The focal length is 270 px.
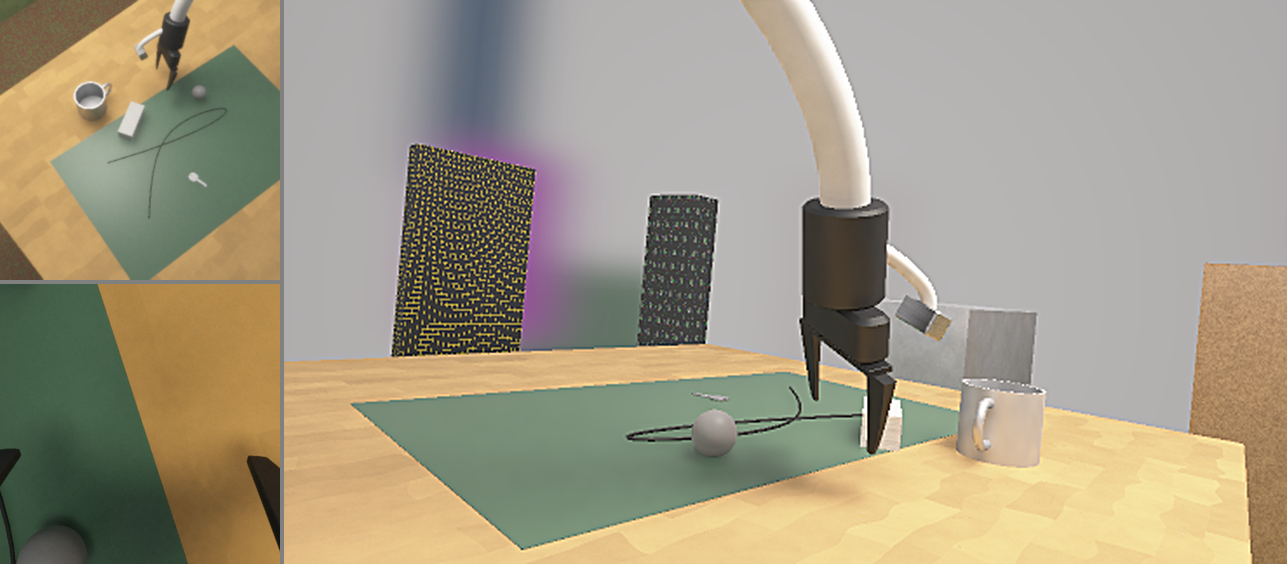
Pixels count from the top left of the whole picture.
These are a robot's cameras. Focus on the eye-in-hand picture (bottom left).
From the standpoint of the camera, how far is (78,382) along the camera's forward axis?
155 mm

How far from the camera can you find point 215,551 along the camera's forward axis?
161mm

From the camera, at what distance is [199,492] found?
0.152 metres

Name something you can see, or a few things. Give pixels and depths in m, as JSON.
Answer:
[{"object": "ball", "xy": [54, 547], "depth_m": 0.164}]

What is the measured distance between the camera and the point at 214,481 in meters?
0.147

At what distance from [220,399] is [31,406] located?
0.380ft

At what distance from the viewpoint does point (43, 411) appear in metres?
0.170

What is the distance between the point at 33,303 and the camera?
0.149 meters

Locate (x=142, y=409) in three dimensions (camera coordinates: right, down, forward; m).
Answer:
(0.002, -0.008, 0.147)

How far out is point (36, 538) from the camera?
17.0cm

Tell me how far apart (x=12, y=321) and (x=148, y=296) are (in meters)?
0.082

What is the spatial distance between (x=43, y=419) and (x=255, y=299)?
13.6cm

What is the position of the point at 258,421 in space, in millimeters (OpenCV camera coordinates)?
(59, -1, 128)

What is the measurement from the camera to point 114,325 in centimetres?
13.8

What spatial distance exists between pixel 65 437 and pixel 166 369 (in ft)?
0.259
